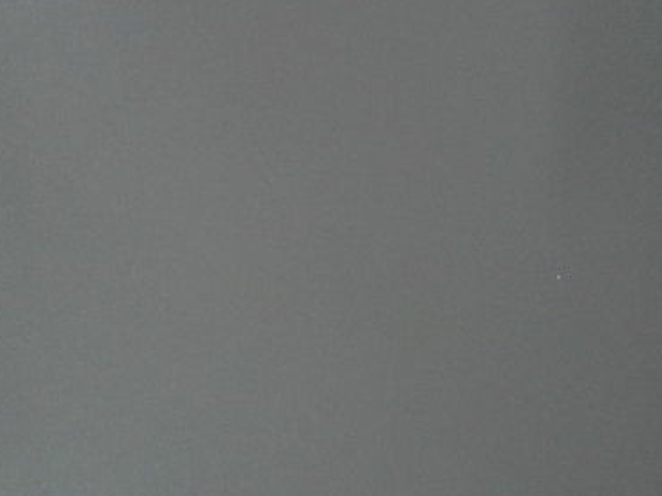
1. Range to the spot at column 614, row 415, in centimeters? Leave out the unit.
34.5
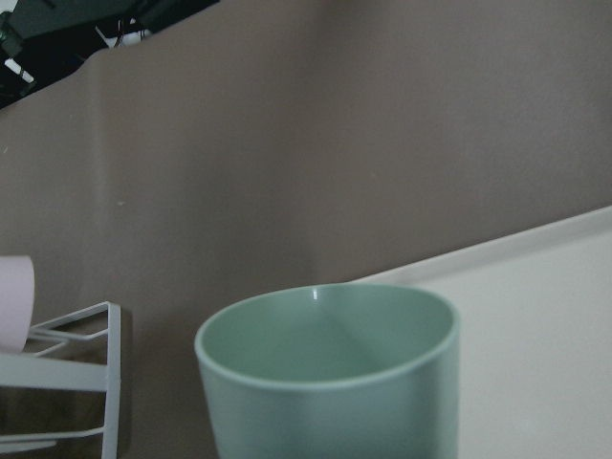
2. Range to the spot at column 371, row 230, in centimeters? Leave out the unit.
34.8
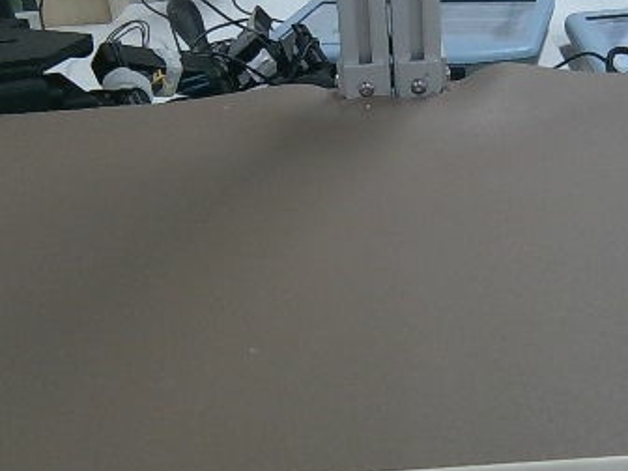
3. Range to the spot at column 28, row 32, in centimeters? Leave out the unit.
70.6
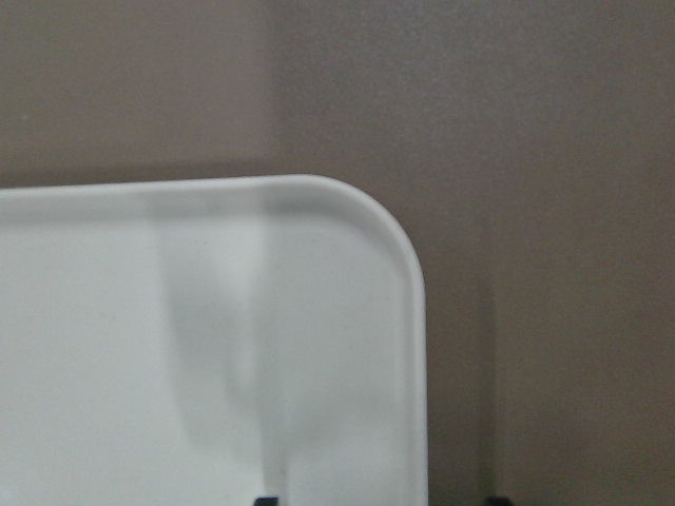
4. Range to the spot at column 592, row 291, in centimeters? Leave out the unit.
13.7
